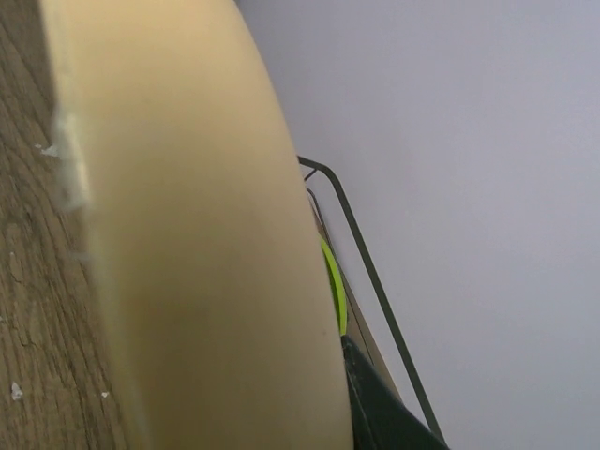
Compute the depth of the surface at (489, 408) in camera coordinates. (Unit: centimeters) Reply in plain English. It's roughly 45.6 centimeters from the lens.
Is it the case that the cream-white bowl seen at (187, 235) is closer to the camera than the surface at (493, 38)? Yes
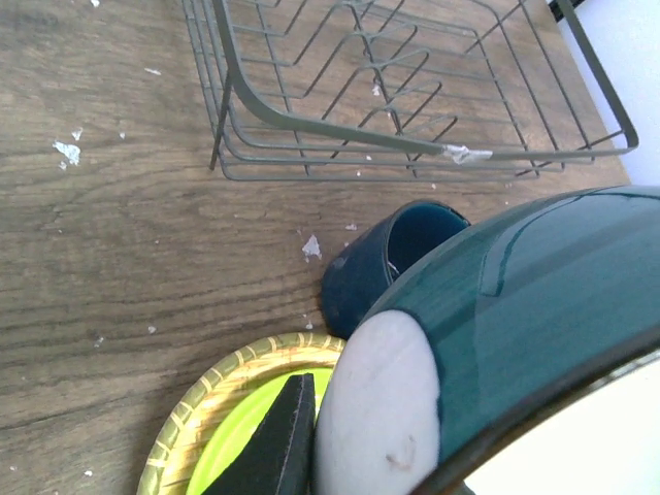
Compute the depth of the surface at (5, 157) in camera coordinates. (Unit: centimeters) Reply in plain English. It's roughly 21.9 centimeters from the lens.
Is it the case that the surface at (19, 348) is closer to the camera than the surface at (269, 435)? No
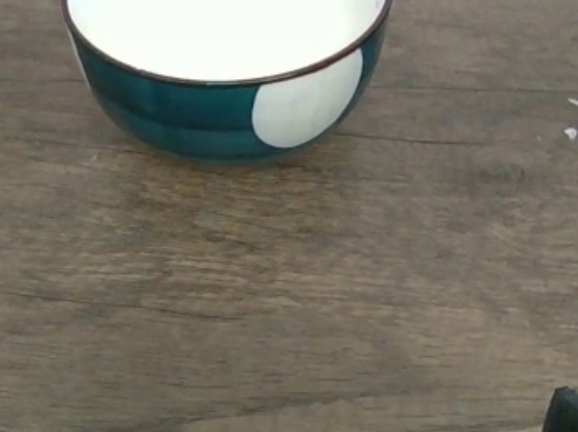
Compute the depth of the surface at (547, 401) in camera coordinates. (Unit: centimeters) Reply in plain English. It's roughly 20.1 centimeters from the lens.
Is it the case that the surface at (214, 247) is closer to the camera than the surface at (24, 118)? Yes
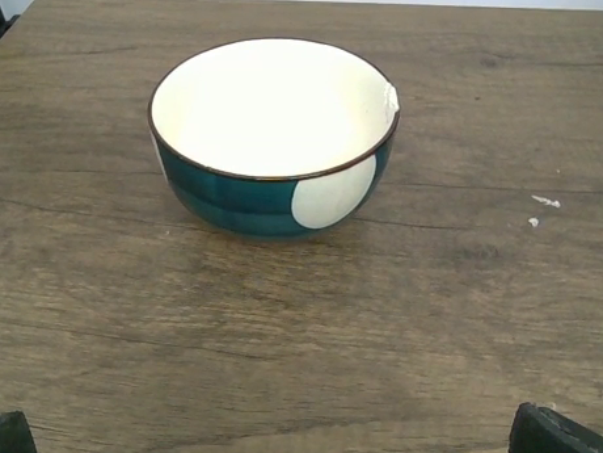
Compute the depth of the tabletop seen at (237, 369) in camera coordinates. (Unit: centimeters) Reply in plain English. It's roughly 21.2 centimeters from the lens.
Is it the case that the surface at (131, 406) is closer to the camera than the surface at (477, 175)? Yes
